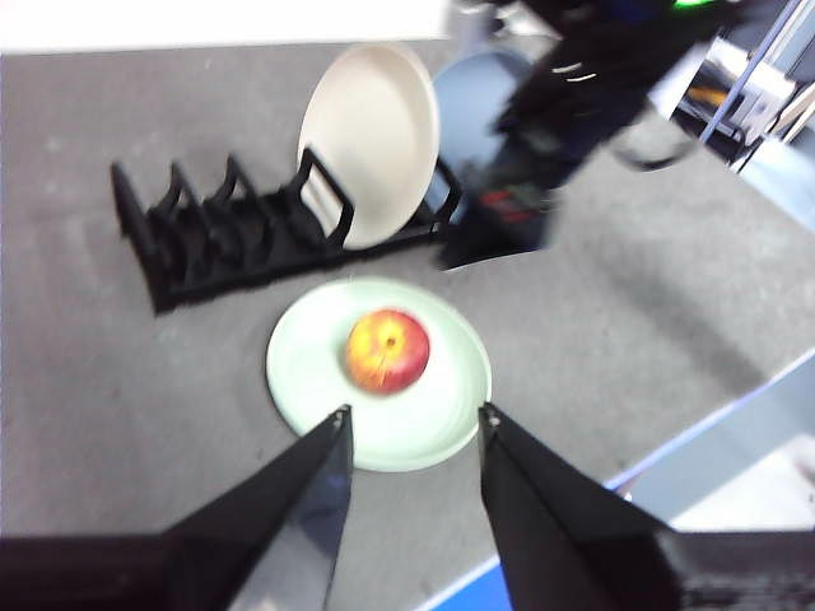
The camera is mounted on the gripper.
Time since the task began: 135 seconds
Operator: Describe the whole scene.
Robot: An apple sits on a pale green plate on a grey table. Behind it is a black rack holding a cream dish and a blue one, and a dark robotic device reaches in from the upper right. Two dark gripper fingers show at the bottom of the view.
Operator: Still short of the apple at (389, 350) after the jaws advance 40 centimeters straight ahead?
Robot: No
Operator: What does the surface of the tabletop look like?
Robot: It is grey with a slightly mottled look.
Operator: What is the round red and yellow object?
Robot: An apple
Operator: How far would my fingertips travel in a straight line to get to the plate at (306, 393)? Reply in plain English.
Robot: 38.1 centimeters from the fingertips.
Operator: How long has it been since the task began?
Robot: 135 seconds
